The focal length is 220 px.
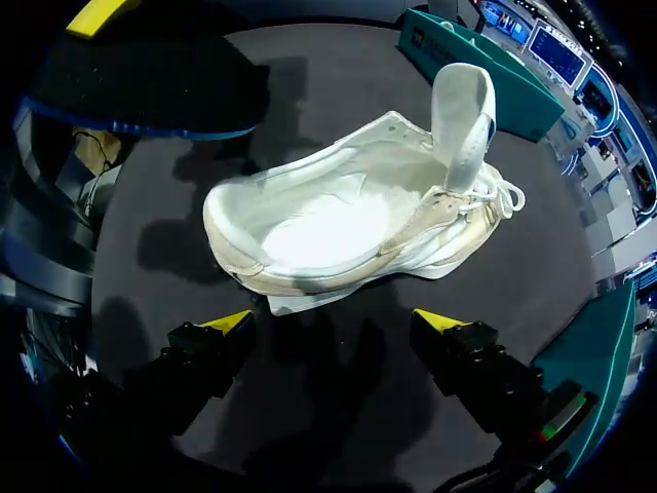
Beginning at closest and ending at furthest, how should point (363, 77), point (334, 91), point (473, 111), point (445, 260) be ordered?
point (473, 111) < point (445, 260) < point (334, 91) < point (363, 77)

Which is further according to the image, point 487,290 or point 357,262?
point 487,290

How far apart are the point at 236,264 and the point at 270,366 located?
12.2 cm

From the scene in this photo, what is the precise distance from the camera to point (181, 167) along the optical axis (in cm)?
23.2

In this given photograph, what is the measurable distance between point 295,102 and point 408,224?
0.28m

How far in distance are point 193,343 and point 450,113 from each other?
0.17m

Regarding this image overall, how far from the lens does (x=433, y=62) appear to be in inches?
12.34

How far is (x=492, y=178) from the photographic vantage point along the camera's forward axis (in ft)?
0.45

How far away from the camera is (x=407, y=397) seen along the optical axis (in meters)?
0.15

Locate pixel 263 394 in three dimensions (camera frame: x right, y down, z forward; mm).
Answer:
(-63, 143, 151)

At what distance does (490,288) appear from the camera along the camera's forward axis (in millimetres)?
196

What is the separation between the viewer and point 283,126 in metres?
0.26

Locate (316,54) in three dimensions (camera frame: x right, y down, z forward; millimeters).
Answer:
(-36, -409, 364)

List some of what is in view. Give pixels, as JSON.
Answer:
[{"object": "shoe", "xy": [349, 221]}]

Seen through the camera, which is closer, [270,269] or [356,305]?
[270,269]

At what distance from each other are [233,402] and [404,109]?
443 mm

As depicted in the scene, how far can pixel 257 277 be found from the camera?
0.343ft

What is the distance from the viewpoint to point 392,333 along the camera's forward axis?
0.18 metres
